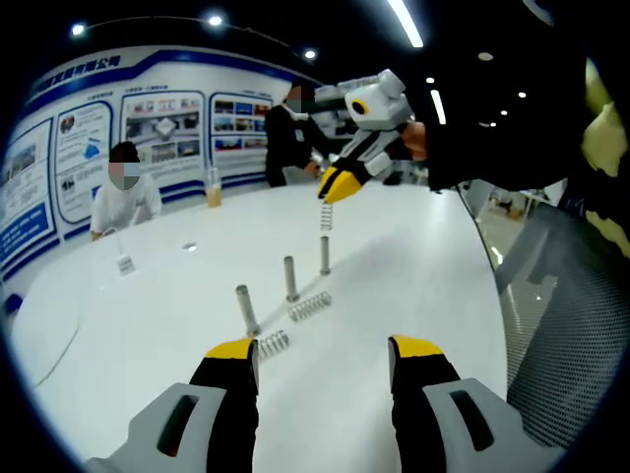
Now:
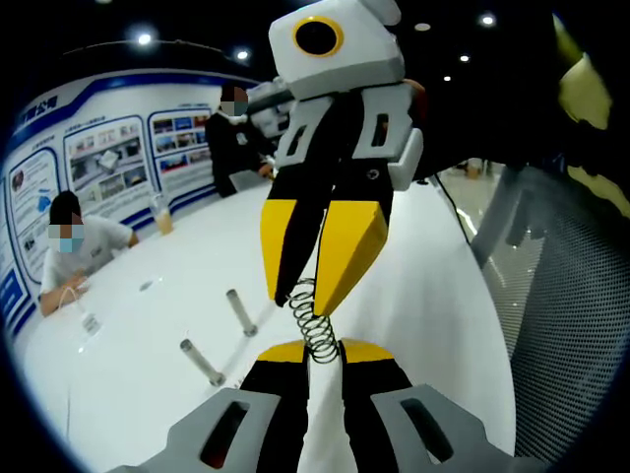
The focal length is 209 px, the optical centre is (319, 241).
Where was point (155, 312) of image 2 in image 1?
[197, 268]
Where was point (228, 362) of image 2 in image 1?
[266, 319]
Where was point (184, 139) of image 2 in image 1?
[242, 124]
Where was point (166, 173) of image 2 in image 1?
[220, 152]
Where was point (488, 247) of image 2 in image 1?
[509, 277]
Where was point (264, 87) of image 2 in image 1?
[327, 89]
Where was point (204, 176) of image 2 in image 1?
[256, 163]
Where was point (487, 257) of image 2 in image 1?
[506, 285]
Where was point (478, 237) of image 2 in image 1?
[502, 267]
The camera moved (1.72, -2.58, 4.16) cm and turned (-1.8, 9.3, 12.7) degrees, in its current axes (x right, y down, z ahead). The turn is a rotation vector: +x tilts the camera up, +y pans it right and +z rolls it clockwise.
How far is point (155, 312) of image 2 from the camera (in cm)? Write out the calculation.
Same point in image 1: (197, 268)
Lens distortion: too large to triangulate
Estimated depth ≈ 25.3 cm
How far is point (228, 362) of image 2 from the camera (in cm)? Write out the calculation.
Same point in image 1: (266, 319)
Lens distortion: too large to triangulate
Estimated depth ≈ 17.4 cm
